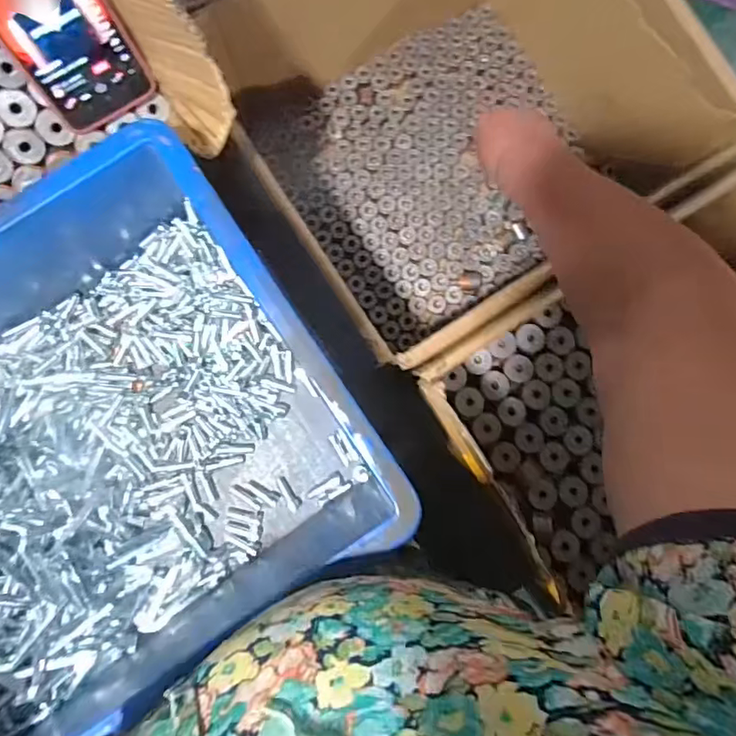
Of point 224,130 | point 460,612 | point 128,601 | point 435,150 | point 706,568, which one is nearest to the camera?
point 706,568

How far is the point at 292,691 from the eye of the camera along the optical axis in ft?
0.75

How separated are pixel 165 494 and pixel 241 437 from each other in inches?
2.89

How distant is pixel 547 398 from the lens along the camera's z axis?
2.061ft

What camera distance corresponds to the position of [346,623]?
249 mm

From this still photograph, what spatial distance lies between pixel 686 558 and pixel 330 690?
0.14m

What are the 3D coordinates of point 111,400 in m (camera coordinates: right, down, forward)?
(-0.208, 0.023, 0.435)

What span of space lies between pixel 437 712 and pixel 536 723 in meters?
0.04

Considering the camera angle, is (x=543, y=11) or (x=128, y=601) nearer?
(x=128, y=601)

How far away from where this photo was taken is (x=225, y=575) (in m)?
0.44

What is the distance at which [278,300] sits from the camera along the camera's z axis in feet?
1.06

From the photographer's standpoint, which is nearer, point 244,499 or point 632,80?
point 244,499

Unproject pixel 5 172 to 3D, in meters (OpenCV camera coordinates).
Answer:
(-0.291, -0.159, 0.412)

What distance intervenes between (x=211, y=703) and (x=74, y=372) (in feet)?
0.97

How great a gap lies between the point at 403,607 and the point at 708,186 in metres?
0.45

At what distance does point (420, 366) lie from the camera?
440mm

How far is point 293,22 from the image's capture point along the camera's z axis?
0.55 meters

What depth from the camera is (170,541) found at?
1.432ft

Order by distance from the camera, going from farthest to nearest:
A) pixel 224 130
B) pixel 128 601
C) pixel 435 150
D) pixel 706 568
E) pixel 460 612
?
1. pixel 435 150
2. pixel 128 601
3. pixel 224 130
4. pixel 460 612
5. pixel 706 568

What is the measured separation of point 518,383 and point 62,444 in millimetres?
468

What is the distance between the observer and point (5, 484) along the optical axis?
0.41 metres

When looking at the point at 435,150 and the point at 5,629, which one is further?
the point at 435,150

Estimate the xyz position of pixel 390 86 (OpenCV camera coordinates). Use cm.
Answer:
(3.0, -37.3, 66.2)
